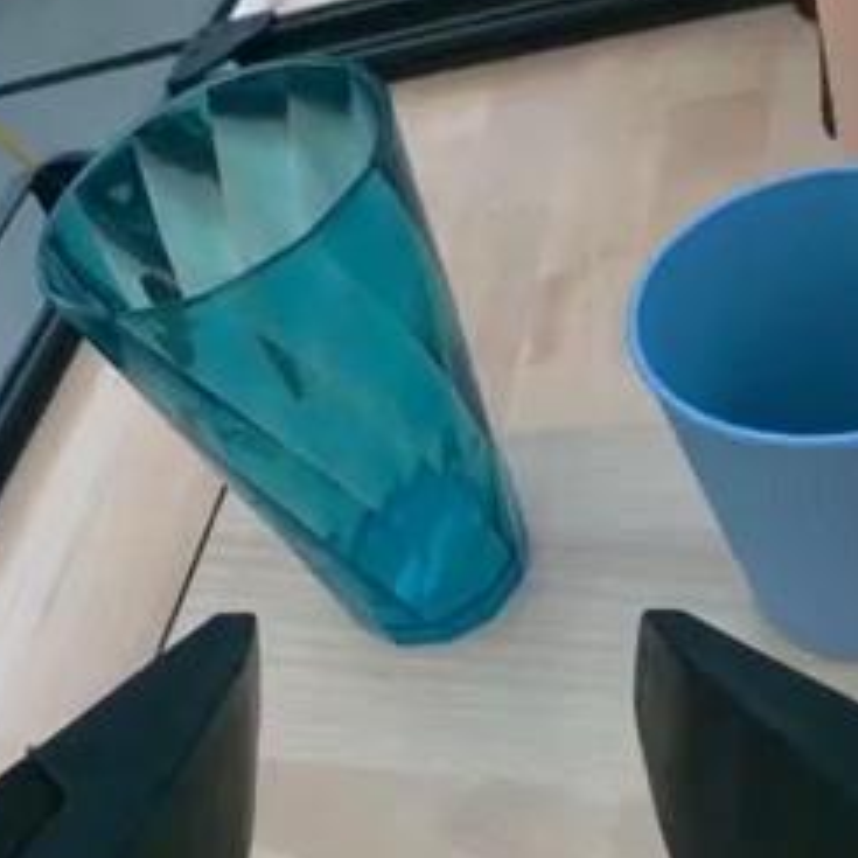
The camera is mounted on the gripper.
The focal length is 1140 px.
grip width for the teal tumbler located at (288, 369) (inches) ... 2.9
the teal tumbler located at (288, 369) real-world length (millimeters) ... 149
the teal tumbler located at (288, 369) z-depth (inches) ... 9.8
